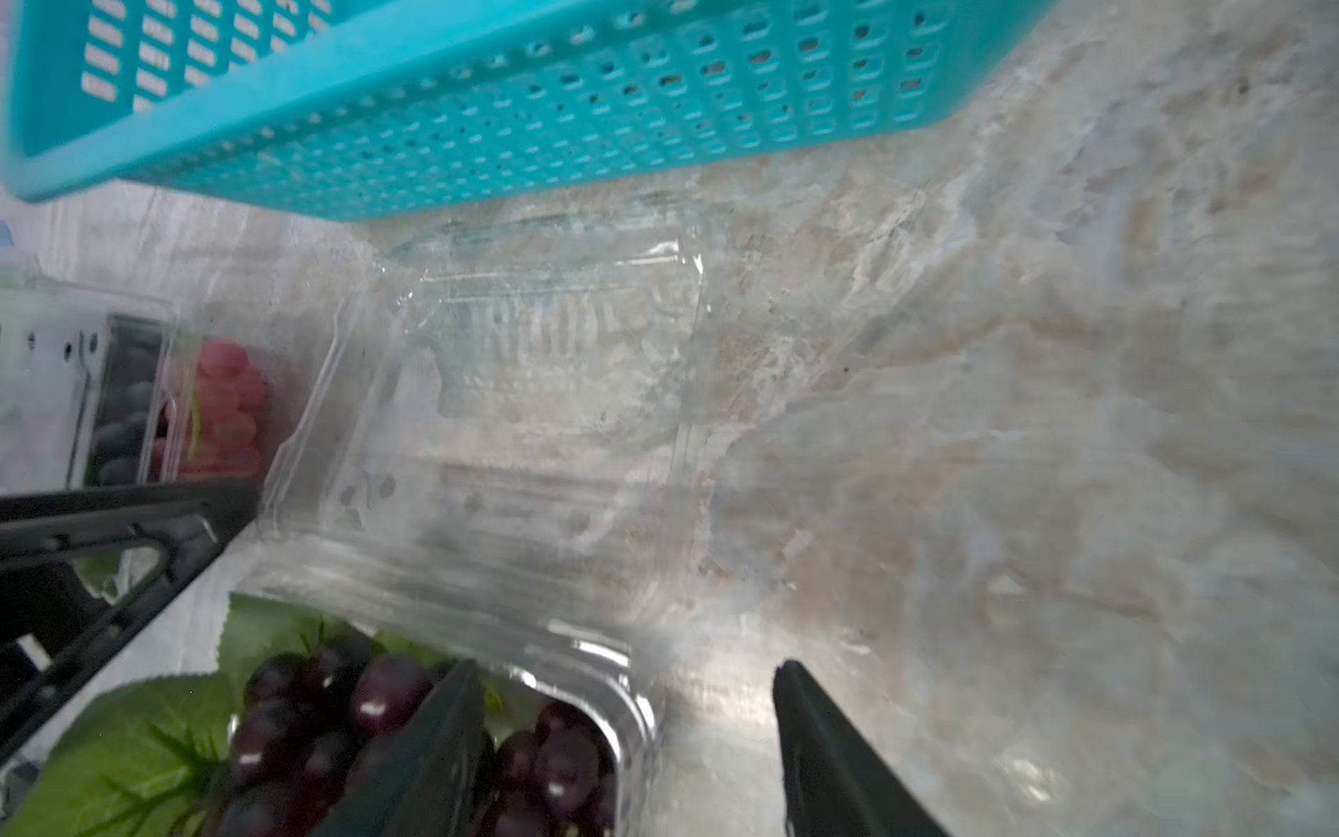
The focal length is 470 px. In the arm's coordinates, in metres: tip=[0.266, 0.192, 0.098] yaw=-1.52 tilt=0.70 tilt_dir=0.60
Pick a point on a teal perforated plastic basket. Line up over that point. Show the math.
Teal perforated plastic basket: pixel (379, 85)
Going straight down, the gripper lands at: (747, 590)
Offset right in the picture ≈ -0.059 m
Offset up in the picture ≈ 0.123 m
Picture right, in the arm's axes = (cos(yaw), sin(yaw)) = (cos(-1.52), sin(-1.52)) = (0.051, -0.999)
Picture up, in the arm's axes = (-sin(yaw), cos(yaw)) = (0.999, 0.051)
Move = offset right * picture right + offset up * picture up = -0.059 * (0.051, -0.999) + 0.123 * (0.999, 0.051) = (0.120, 0.065) m
Target = tip + move = (0.266, 0.192) + (0.120, 0.065) = (0.386, 0.257) m
Length of the move = sqrt(0.120^2 + 0.065^2) = 0.136 m
Lined up before the move (within 0.02 m)? 0.136 >= 0.02, so no
